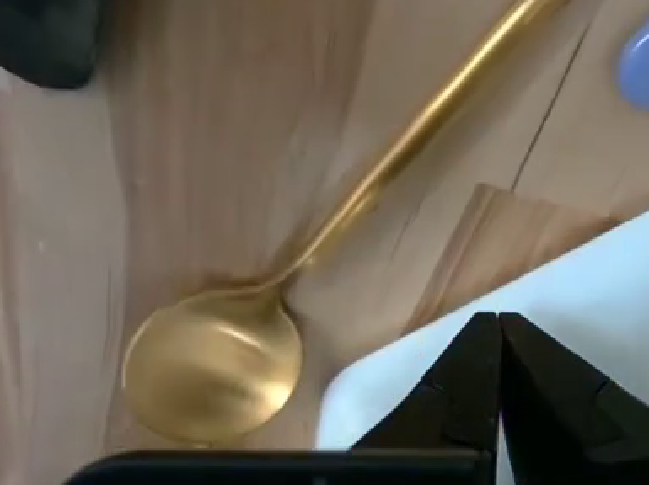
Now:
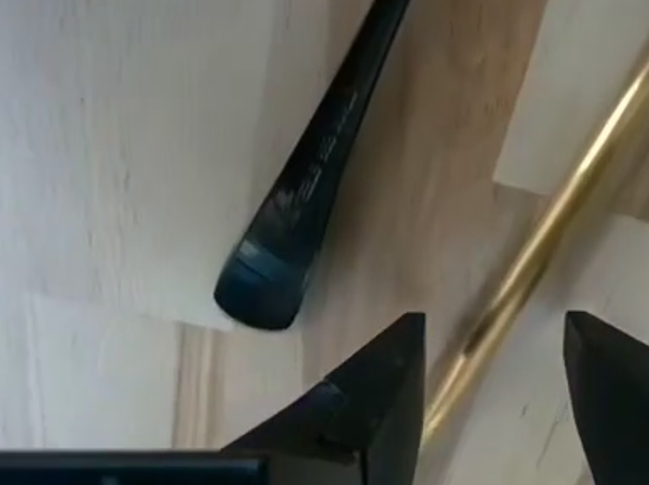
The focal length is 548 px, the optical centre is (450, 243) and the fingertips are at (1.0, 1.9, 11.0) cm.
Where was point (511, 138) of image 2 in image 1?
out of view
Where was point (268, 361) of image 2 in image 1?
[65, 128]
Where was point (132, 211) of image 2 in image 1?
out of view
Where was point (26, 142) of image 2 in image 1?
out of view
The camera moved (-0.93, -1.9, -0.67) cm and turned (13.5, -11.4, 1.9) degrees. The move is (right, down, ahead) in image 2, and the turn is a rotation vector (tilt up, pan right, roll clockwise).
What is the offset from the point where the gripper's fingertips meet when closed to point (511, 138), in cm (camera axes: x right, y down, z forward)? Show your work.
In image 1: out of view, so can't triangulate
Depth by eye ≈ 10.0 cm
Right of the camera = (x - centre x) * depth / focal length = (511 - 450) * 10.0 / 548 = 1.1 cm
Down from the camera = (y - centre y) * depth / focal length = (138 - 243) * 10.0 / 548 = -1.9 cm
From the fingertips = (right, down, depth) - fingertips = (1.1, -1.9, 10.0) - (1.0, 1.9, 11.0) = (0.1, -3.8, -1.0) cm
If I closed now, would that point be between the fingertips? no
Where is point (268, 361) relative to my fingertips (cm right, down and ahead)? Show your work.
In image 1: (65, 128)
Lens distortion: small
Without the rotation = (65, 128) rotated by (-13.5, 11.4, -1.9) degrees = (214, 274)
Parallax in y = 274 - 361 = -87 px
Pixels from centre = 274 - 243 = 31 px
Depth = (focal length * move down - pixels from centre * move ahead) / parallax = (548 * (-1.9) - 31 * (-0.67)) / (-87) = (-1041.2 - (-20.77)) / (-87) = -1020.43 / (-87) = 11.7 cm
Right of the camera = (x - centre x) * depth / focal length = (268 - 450) * 11.7 / 548 = -3.9 cm
Down from the camera = (y - centre y) * depth / focal length = (361 - 243) * 11.7 / 548 = 2.5 cm
From the fingertips = (right, down, depth) - fingertips = (-3.9, 2.5, 11.7) - (1.0, 1.9, 11.0) = (-4.9, 0.6, 0.7) cm
If I closed now, would that point be between the fingertips? maybe
